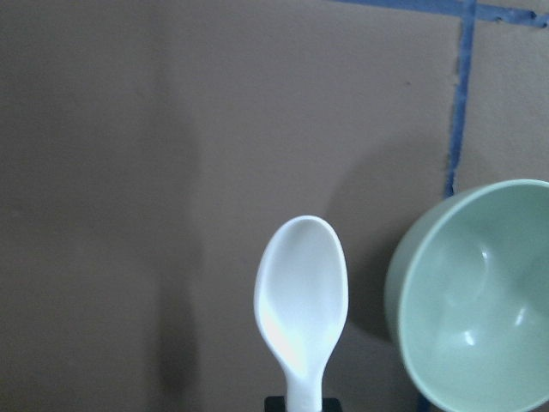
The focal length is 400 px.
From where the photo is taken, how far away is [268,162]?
23.6 cm

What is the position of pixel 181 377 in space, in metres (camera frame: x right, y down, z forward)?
(-0.056, 0.101, 0.240)

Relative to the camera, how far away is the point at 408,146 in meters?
0.25

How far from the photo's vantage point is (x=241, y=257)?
239 mm

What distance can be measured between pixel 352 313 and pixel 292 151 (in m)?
0.11

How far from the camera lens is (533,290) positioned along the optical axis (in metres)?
0.26

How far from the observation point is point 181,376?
240 mm

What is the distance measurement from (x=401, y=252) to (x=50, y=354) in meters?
0.20

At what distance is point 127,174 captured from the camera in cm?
22.2

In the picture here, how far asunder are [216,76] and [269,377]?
0.604 ft

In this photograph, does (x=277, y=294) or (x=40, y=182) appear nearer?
(x=277, y=294)

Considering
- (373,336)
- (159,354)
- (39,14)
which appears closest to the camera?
(39,14)

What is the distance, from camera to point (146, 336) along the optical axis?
23.3 centimetres

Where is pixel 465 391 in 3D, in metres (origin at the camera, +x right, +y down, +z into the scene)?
(0.110, 0.106, 0.231)

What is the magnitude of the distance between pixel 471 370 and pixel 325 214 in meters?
0.13

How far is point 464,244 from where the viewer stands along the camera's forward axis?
0.25 meters

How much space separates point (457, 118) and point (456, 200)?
75 mm

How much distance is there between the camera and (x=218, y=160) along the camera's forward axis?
231 mm

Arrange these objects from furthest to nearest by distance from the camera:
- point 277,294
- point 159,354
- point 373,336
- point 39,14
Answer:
point 373,336 → point 159,354 → point 39,14 → point 277,294

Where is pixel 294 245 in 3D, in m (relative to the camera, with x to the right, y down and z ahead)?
(0.007, 0.014, 0.151)

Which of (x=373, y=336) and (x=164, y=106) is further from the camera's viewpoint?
(x=373, y=336)

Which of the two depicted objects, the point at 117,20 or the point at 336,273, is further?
the point at 117,20

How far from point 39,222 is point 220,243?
9.9 centimetres
